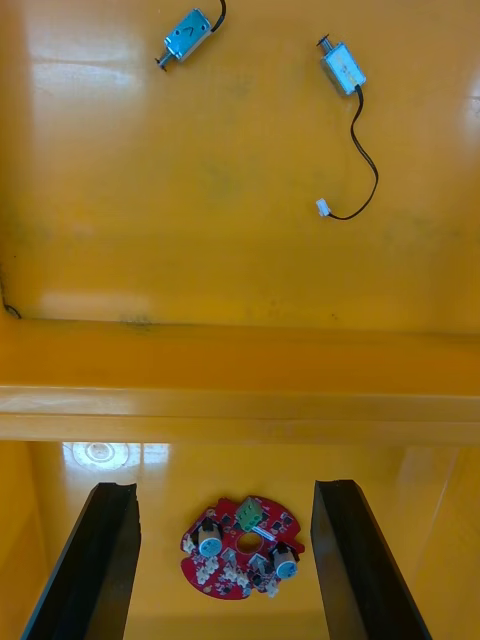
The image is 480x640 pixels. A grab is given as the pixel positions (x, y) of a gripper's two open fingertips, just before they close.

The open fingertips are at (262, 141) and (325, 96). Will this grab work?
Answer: No

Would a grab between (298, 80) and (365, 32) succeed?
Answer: Yes

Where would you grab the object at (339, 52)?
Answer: [[308, 92], [363, 40]]

